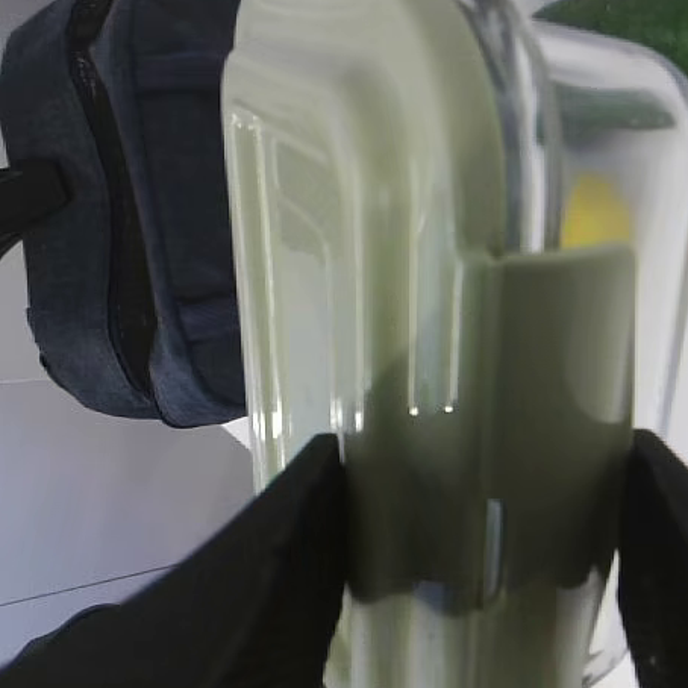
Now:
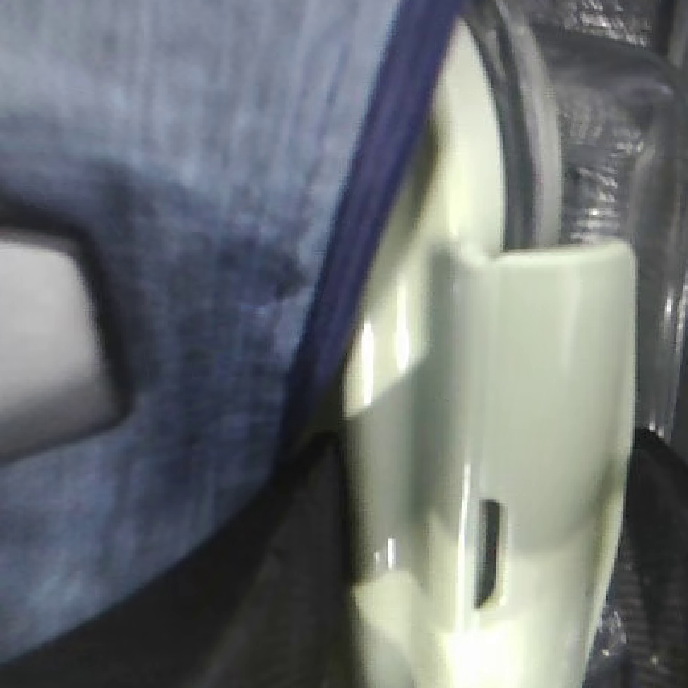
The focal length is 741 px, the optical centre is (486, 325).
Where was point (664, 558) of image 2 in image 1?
on the gripper
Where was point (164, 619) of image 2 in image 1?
on the gripper
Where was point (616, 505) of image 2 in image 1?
moved
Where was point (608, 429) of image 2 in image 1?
moved
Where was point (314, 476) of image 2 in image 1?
on the gripper
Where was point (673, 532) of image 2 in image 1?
on the gripper
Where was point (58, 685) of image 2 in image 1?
on the gripper
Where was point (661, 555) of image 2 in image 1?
on the gripper
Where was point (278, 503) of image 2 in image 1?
on the gripper
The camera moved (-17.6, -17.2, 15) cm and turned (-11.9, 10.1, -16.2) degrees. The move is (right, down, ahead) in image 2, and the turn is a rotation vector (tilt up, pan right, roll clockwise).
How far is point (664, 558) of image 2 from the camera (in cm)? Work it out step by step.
Match in image 1: it moves with the camera, so can't triangulate
Depth: about 9.4 cm
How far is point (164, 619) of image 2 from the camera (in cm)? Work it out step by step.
Match in image 1: it moves with the camera, so can't triangulate
Depth: about 7.0 cm
